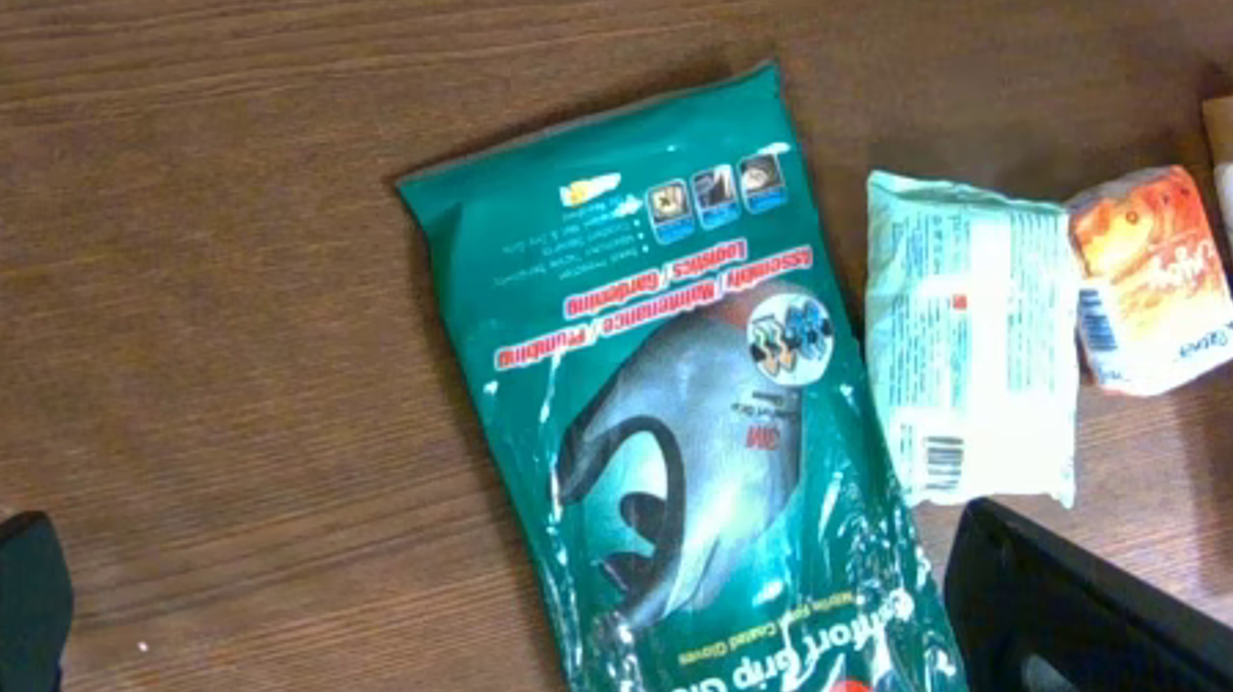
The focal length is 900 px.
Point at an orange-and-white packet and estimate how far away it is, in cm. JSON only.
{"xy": [1160, 319], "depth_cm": 32.6}
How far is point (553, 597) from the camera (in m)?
0.298
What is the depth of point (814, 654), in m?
0.304
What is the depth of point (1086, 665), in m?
0.073
